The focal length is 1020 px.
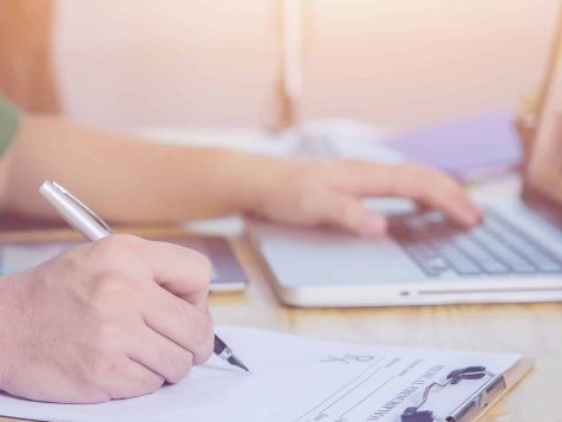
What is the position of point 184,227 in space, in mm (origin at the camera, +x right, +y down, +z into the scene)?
(-115, 20, 1215)

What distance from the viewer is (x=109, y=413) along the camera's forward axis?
0.67m

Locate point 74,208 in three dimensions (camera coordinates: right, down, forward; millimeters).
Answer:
(-154, -2, 757)

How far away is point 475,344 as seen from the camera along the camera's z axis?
831mm

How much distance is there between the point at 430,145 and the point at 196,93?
1134 millimetres

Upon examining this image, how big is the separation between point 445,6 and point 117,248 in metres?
2.02

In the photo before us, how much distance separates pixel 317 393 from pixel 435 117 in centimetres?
199

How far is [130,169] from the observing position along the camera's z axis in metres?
1.23

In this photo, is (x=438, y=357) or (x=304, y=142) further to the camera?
(x=304, y=142)

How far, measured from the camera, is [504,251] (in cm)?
102

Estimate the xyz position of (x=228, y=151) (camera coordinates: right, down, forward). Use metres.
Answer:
(-0.06, -0.07, 1.19)

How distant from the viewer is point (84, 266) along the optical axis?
0.70 m

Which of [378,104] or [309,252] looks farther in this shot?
[378,104]

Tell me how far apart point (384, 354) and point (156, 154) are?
0.54 m

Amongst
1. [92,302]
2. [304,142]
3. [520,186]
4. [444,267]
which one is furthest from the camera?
[304,142]

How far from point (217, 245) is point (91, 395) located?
0.41 meters

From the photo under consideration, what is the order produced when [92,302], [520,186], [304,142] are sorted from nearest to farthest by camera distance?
[92,302] → [520,186] → [304,142]

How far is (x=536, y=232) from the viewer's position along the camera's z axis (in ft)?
3.65

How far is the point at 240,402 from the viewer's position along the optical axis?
689mm

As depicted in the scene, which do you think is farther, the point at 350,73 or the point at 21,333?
the point at 350,73

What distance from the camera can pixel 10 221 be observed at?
131 cm

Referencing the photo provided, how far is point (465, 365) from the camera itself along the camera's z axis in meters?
0.75

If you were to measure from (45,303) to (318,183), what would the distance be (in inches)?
18.3
